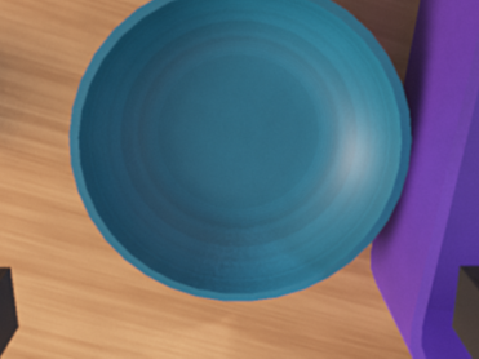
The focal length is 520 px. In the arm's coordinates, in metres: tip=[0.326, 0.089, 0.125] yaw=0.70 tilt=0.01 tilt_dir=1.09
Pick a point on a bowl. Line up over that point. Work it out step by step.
Bowl: at (239, 138)
Spot straight below the gripper: (229, 134)
Gap right in the picture ≈ 0.003 m
Gap up in the picture ≈ -0.001 m
Picture right, in the arm's axes = (cos(yaw), sin(yaw)) = (cos(0.70), sin(0.70)) = (0.765, 0.644)
Picture up, in the arm's axes = (-sin(yaw), cos(yaw)) = (-0.644, 0.765)
Move = gap right · picture right + gap up · picture up = 0.003 · (0.765, 0.644) + (-0.001) · (-0.644, 0.765) = (0.003, 0.001) m
Target = tip + move = (0.326, 0.089) + (0.003, 0.001) = (0.329, 0.090) m
Distance to move = √(0.003² + 0.001²) = 0.003 m
Lined up to begin with (within 0.02 m)? 0.003 < 0.02, so yes
